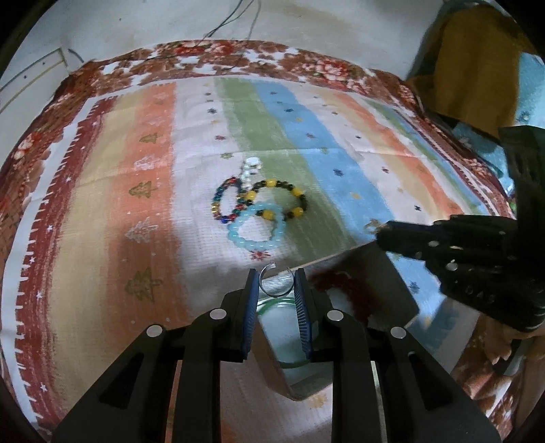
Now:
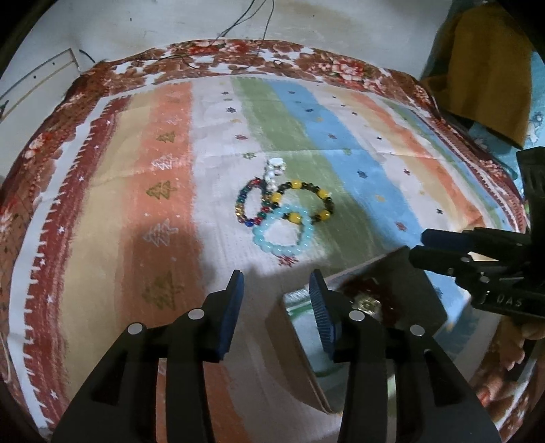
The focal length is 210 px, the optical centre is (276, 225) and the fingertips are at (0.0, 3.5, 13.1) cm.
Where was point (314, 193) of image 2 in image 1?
[288, 191]
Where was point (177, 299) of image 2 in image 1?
[156, 292]
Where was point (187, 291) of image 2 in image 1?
[165, 284]
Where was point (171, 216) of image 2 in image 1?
[152, 214]
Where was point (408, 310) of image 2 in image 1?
[382, 304]
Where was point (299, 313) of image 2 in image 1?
[269, 306]
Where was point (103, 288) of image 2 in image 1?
[89, 283]
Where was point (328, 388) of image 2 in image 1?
[296, 382]
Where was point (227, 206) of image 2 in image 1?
[204, 204]
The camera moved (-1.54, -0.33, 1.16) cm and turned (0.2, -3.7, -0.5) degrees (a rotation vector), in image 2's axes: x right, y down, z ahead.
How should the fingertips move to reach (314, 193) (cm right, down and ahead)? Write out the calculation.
Match in image 1: (288, 191)
Lens distortion: small
Corrected for the turn = (288, 191) rotated by (-0.2, 3.7, 0.5) degrees = (302, 192)
Shift in x = 302 - 314 = -12 px
Pixels from centre = 302 - 276 = 26 px
Depth = (focal length * move right - pixels from centre * move ahead) / shift = (210 * (-1.54) - 26 * 1.16) / (-12) = (-323.4 - 30.16) / (-12) = -353.56 / (-12) = 29.5 cm
Right of the camera ≈ 5.5 cm
Down from the camera ≈ -4.6 cm
From the fingertips = (right, down, depth) - fingertips = (5.5, -4.6, 29.5) - (0.0, 3.5, 13.1) = (5.5, -8.1, 16.4) cm
Between the fingers? no
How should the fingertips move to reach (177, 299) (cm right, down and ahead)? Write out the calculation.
Match in image 1: (156, 292)
Lens distortion: too large to triangulate
Depth by eye ≈ 17.2 cm
Right of the camera ≈ -9.2 cm
Down from the camera ≈ 7.0 cm
From the fingertips = (right, down, depth) - fingertips = (-9.2, 7.0, 17.2) - (0.0, 3.5, 13.1) = (-9.2, 3.5, 4.1) cm
Between the fingers? no
